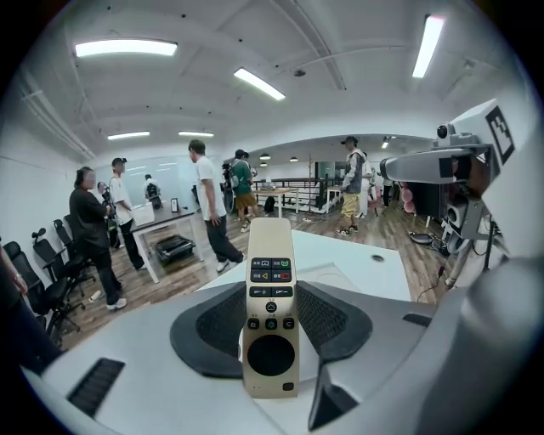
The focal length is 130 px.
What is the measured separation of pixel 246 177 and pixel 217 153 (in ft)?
13.954

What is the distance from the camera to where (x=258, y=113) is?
12.393 feet

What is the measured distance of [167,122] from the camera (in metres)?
3.213

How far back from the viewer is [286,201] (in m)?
4.453

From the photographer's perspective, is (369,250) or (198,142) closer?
(369,250)

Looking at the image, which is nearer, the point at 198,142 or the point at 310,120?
the point at 198,142

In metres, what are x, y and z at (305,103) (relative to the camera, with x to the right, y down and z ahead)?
(0.944, -3.300, 2.814)

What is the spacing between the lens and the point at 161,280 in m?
1.294

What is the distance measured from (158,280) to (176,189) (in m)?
4.272

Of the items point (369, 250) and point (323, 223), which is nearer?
point (369, 250)

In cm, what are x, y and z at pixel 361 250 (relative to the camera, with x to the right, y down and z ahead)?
(42.8, 14.4, 53.4)

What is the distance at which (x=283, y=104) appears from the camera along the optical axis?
10.432 feet

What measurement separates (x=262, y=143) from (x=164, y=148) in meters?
3.723

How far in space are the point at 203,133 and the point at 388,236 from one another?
591.3cm

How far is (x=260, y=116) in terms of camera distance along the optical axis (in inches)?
149.39

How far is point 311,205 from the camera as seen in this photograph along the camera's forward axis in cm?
389.6

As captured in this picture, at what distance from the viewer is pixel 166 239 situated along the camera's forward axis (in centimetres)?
207.9
